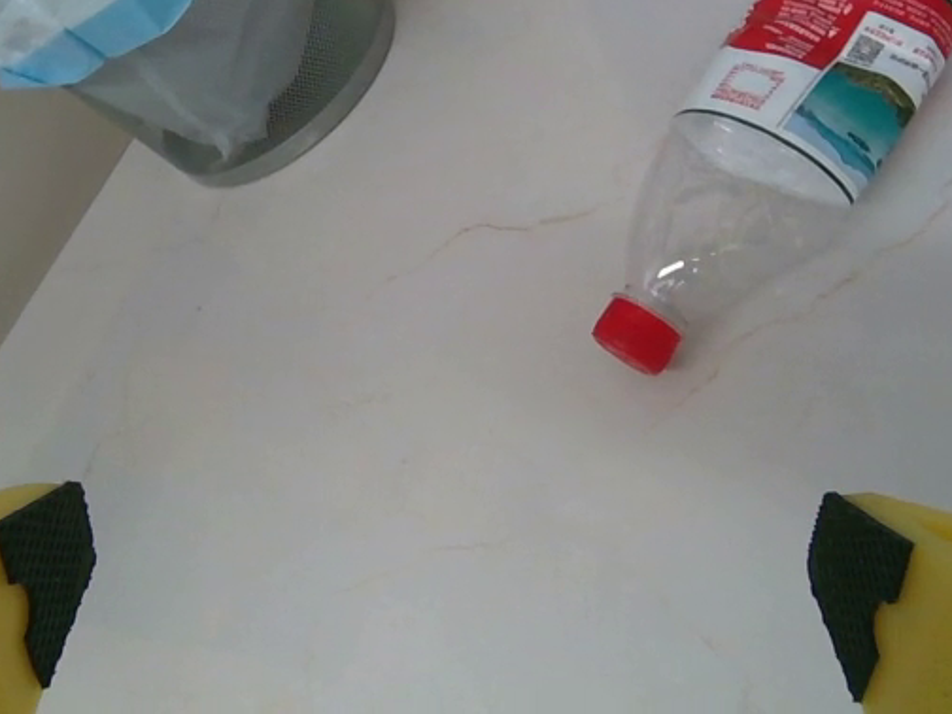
Question: If the photo were cut along a vertical line running between the red cap @ (x=629, y=331) and the wider bottle @ (x=811, y=91), which piece would hold the wider bottle @ (x=811, y=91), the left or right one?
Answer: Right.

Question: If the photo were rotated 90 degrees clockwise, which would be further right: the red cap @ (x=629, y=331) or the wider bottle @ (x=811, y=91)?
Answer: The wider bottle.

Question: To move the red cap @ (x=629, y=331) away from the middle of the image, do I slide it left or right?
Answer: Right.

